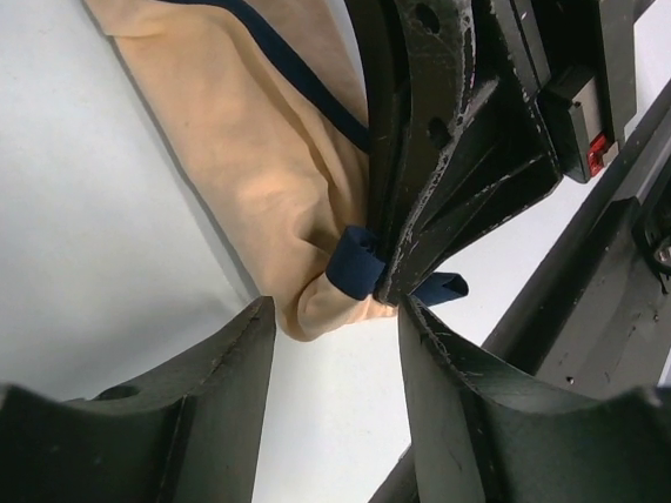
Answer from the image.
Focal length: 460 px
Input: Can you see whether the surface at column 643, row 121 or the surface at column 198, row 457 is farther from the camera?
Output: Between the surface at column 198, row 457 and the surface at column 643, row 121, the one that lies farther from the camera is the surface at column 643, row 121.
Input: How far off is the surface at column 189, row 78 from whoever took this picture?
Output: The camera depth at the surface at column 189, row 78 is 6.0 inches.
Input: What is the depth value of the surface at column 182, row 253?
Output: The surface at column 182, row 253 lies at roughly 6.0 inches from the camera.
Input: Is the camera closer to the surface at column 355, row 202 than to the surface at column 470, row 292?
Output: yes
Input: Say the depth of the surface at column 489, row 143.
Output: Looking through the camera, the surface at column 489, row 143 is about 5.9 inches away.
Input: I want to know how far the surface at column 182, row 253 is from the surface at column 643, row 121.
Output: Measured in 3D, the distance from the surface at column 182, row 253 to the surface at column 643, row 121 is 17.6 inches.
